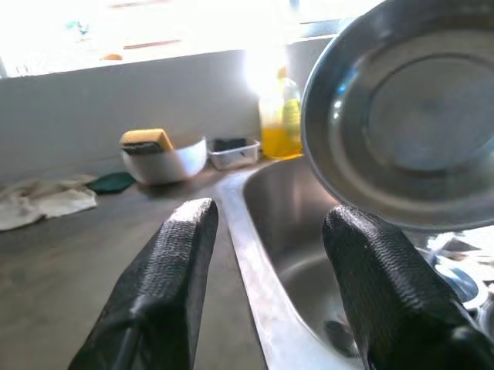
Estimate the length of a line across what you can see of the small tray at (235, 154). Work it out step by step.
Actual size ≈ 8.8 cm
Endpoints: (208, 154), (258, 154)
Apparent size = 258 - 208 = 50 px
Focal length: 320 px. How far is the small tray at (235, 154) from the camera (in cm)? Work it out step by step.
Depth = focal length * actual size / apparent size = 320 * 8.8 / 50 = 56.3 cm
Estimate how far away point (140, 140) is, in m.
0.466
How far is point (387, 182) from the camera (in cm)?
24.2
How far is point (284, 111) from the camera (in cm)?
54.5
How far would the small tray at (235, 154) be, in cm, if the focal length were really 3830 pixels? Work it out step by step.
Depth = focal length * actual size / apparent size = 3830 * 8.8 / 50 = 674.1 cm
